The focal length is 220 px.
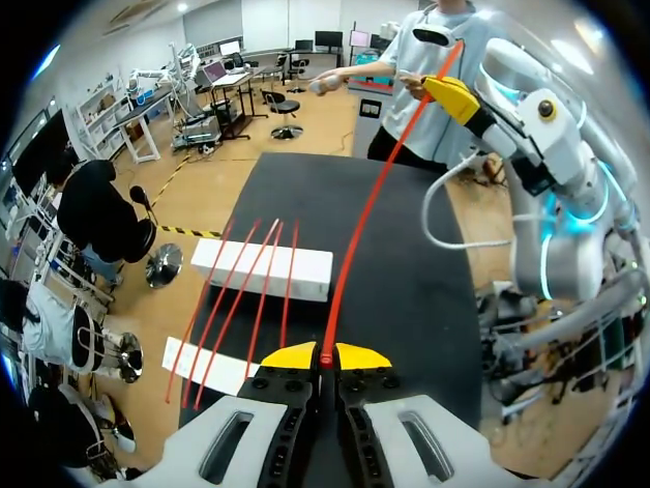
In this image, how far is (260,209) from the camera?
1.975 ft

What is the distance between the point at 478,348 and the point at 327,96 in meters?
3.776

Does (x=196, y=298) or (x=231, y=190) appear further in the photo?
(x=231, y=190)

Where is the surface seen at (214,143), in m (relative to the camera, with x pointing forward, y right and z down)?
(2.154, -1.296, -1.187)

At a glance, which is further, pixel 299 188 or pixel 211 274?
pixel 299 188

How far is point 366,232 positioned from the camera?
0.571 m

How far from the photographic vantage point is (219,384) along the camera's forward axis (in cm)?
26.4

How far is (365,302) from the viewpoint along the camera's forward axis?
1.533ft

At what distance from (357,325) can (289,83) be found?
462.3 centimetres

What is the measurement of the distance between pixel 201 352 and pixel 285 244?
1.075 ft

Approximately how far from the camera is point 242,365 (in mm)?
287

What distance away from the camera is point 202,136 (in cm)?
203.0

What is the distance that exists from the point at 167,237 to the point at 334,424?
5.922 ft

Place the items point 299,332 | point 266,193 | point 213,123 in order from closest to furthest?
point 299,332 < point 266,193 < point 213,123

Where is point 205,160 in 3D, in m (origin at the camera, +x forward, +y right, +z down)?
(2.034, -1.316, -0.930)

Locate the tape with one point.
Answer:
(365,211)

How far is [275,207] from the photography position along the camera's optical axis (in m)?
0.608

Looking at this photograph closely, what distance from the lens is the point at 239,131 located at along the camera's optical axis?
2332 millimetres
